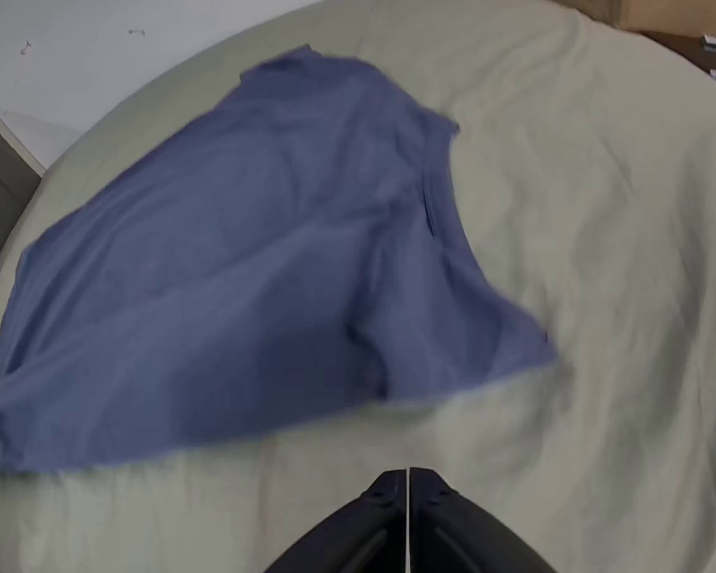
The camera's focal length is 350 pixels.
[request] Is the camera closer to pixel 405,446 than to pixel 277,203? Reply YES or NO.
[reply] YES
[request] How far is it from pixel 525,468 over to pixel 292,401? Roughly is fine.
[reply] It's about 12 cm.
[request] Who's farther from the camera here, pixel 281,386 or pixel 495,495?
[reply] That's pixel 281,386.
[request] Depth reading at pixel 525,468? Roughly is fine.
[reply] Close to 12 cm.
